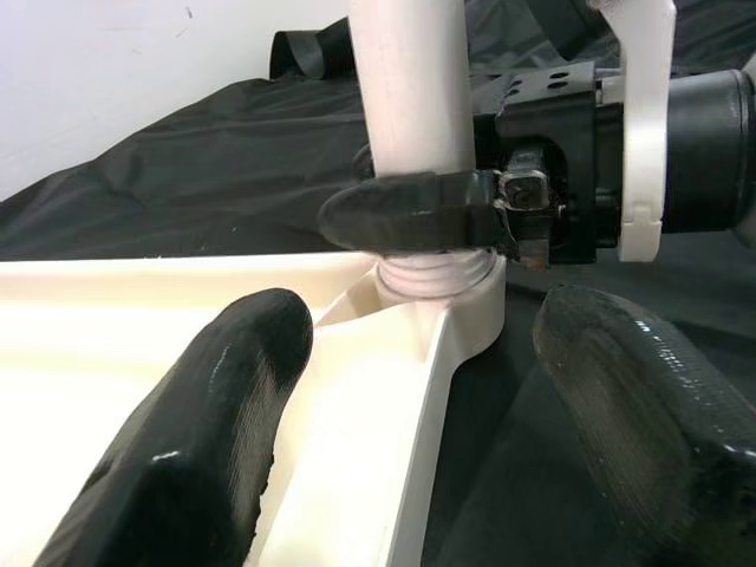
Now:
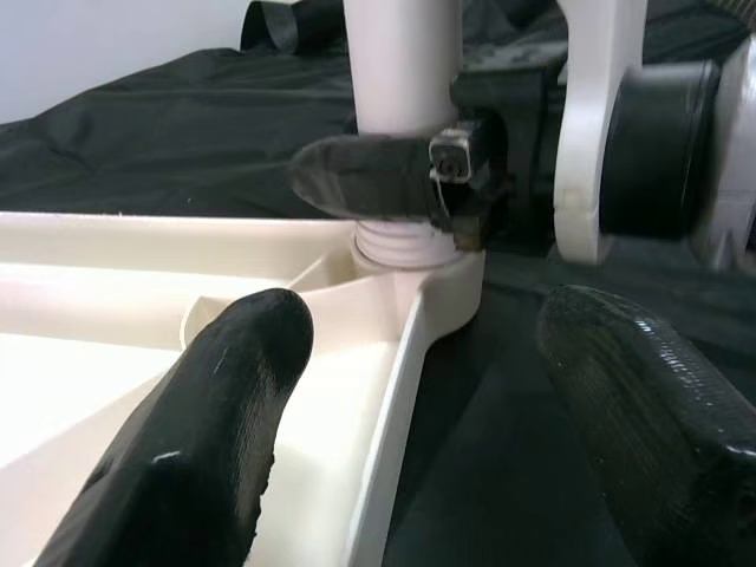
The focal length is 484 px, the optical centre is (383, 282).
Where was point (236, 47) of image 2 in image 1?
[266, 77]
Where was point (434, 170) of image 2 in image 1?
moved
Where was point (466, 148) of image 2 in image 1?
moved
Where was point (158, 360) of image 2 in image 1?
hidden
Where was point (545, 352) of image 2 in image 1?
on the gripper
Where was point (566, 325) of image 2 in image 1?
on the gripper
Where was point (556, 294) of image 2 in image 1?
on the gripper
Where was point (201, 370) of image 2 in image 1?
on the gripper
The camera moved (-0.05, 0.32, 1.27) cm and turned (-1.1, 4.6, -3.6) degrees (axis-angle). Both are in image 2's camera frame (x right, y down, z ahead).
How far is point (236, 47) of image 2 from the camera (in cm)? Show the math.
In image 1: (266, 77)
Lens distortion: small
Corrected for the turn = (266, 77) rotated by (1.1, -4.6, 3.6) degrees = (237, 53)
Disparity in y = 53 - 47 = 6 px, too small to triangulate
Depth ≈ 68.9 cm
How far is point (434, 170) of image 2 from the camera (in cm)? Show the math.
In image 1: it moved, so can't triangulate
Depth ≈ 12.9 cm
